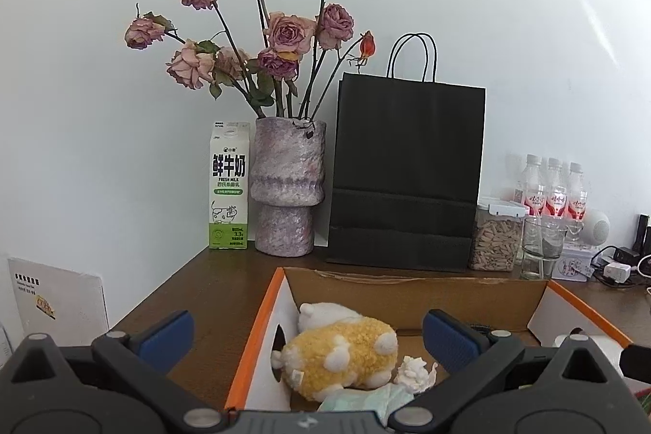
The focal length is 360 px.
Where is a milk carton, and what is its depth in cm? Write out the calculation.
Location: (230, 141)
Endpoints: (227, 248), (230, 122)
Size in the image = √((230 − 227)² + (248 − 122)²) = 126 px
True size ≈ 23.1 cm
Distance = focal length × true size / size in the image = 360 × 23.1 / 126 = 66.0 cm
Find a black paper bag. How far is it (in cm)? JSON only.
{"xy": [409, 141], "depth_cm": 57.3}
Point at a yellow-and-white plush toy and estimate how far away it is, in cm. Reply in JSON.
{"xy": [342, 348], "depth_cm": 25.5}
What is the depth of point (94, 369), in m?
0.081
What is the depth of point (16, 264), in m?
0.842
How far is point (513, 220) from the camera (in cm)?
57.5
